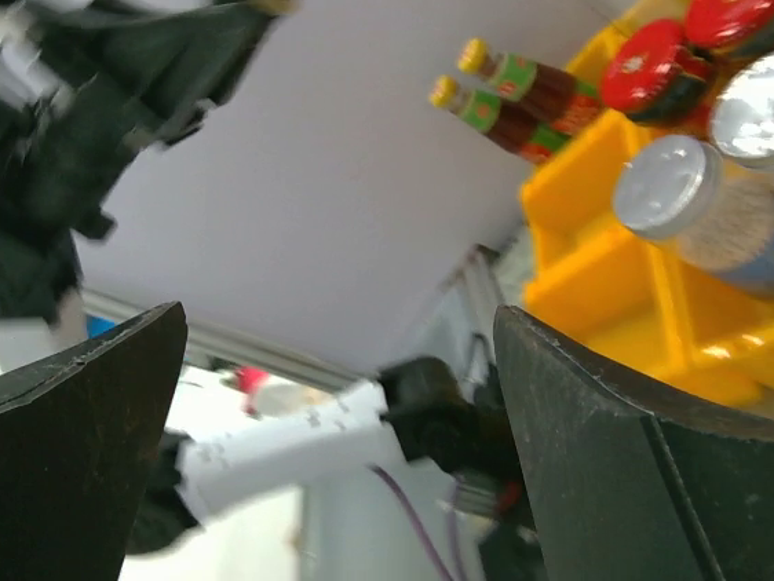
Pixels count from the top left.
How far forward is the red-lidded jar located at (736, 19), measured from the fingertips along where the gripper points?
Approx. 212 mm.
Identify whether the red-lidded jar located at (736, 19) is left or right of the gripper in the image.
Right.
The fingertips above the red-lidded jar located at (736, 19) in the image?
No.
